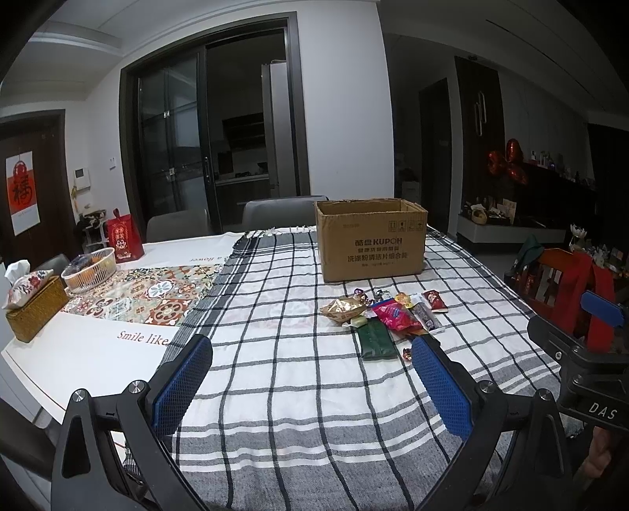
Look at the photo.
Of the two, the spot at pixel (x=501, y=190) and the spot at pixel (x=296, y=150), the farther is the spot at pixel (x=501, y=190).
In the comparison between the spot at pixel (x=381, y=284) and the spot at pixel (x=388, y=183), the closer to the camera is the spot at pixel (x=381, y=284).
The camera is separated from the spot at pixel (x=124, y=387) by 0.26 metres.
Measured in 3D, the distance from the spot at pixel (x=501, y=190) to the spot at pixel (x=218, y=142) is 4.08 metres.
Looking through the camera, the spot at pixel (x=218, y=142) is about 3.31 metres away.
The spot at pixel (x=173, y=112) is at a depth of 1.39 metres.
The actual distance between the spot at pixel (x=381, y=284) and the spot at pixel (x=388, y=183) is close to 1.29 metres.
